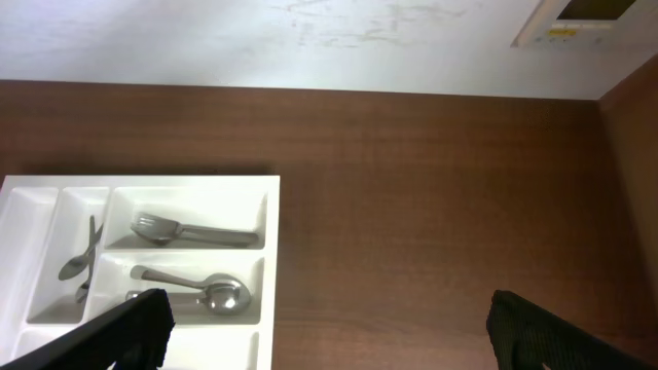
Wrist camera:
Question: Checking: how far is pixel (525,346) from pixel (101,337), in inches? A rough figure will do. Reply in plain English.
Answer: From pixel (525,346) to pixel (101,337) it is 4 in.

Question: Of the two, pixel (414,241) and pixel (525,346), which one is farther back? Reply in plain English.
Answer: Between pixel (414,241) and pixel (525,346), the greater distance from the camera belongs to pixel (414,241).

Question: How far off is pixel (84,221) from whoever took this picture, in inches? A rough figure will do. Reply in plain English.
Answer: From where the picture was taken, pixel (84,221) is about 21 in away.

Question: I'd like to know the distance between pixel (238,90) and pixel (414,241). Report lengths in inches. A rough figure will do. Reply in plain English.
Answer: The real-world distance between pixel (238,90) and pixel (414,241) is approximately 17 in.

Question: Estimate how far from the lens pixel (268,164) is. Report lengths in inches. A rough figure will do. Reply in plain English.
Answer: Pixel (268,164) lies at roughly 23 in from the camera.

